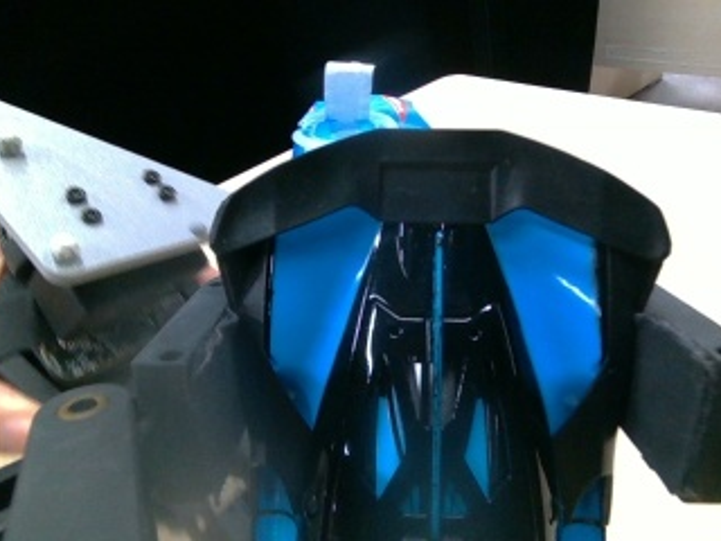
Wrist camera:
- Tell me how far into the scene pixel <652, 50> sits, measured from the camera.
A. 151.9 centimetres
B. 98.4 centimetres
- A.
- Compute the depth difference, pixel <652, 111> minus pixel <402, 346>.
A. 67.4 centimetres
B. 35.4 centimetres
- B.
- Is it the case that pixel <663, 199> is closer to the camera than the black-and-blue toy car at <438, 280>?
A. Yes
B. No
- B.
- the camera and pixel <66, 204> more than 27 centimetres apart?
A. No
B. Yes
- A.
